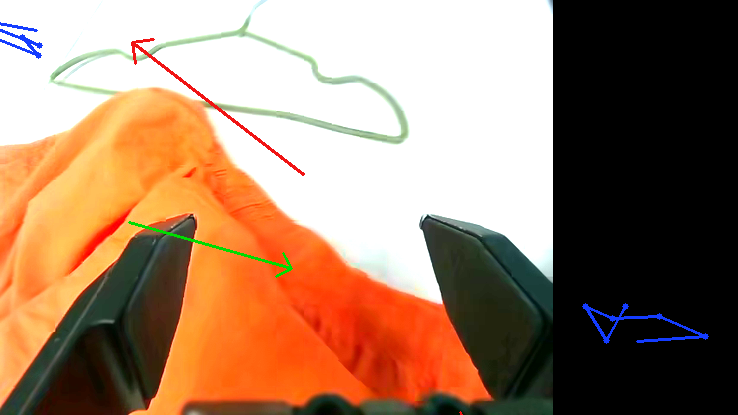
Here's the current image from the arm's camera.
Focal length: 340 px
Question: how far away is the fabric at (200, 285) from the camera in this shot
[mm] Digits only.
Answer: 143

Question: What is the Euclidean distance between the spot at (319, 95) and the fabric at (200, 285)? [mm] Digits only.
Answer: 167

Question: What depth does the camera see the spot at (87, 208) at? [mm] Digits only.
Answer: 164

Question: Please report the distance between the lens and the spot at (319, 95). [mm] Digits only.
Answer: 246

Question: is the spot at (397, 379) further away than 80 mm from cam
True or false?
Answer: true

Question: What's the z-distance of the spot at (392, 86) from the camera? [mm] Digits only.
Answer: 241

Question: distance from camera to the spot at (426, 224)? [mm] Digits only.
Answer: 105

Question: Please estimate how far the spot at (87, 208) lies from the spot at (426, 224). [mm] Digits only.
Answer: 149

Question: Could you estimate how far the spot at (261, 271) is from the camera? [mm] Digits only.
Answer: 153

